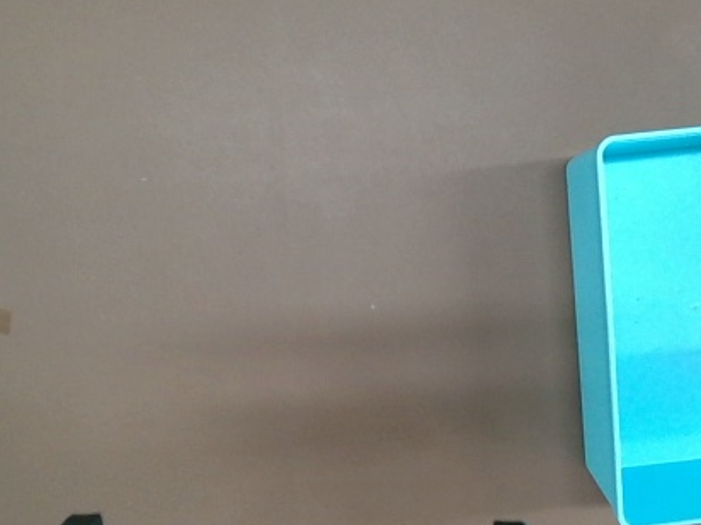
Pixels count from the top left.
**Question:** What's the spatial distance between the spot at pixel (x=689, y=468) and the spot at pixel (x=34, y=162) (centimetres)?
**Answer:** 67.4 cm

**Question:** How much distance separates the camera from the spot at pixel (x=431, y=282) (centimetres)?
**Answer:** 61.1 cm

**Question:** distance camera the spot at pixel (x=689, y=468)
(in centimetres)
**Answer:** 61.5 cm

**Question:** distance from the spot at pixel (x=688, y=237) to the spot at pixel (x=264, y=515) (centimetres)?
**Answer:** 47.9 cm

